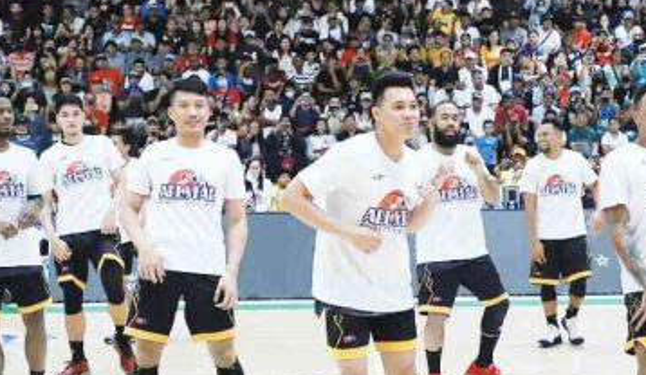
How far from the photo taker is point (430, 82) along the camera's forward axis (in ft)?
59.9

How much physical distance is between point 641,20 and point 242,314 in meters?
11.1

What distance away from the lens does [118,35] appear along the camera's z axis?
20.3 metres

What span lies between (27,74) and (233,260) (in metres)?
14.3

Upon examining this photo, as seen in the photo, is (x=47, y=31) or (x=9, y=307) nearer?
(x=9, y=307)

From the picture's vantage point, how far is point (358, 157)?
480 centimetres

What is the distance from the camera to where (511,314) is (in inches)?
458

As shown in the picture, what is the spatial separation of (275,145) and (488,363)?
902 centimetres

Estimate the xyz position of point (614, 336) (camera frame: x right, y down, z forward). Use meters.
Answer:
(2.43, 1.24, 10.00)

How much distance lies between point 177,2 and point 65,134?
13.3 m

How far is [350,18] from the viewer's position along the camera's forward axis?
815 inches

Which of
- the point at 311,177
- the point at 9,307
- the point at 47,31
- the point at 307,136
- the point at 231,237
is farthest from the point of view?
the point at 47,31

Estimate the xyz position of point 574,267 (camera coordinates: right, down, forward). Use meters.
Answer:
(1.97, 0.63, 9.43)

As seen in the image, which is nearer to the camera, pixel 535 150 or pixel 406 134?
pixel 406 134

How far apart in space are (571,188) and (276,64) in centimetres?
1044

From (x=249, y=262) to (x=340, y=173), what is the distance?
889 centimetres

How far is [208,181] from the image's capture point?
5743 mm

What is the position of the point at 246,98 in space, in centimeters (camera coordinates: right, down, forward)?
(-115, -134, 1847)

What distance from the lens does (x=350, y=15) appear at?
20775 mm

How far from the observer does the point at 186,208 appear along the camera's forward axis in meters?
5.70

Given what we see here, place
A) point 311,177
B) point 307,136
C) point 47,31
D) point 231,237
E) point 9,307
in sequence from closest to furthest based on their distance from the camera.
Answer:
point 311,177
point 231,237
point 9,307
point 307,136
point 47,31

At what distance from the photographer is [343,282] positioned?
481cm

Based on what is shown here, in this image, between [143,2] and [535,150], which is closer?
[535,150]
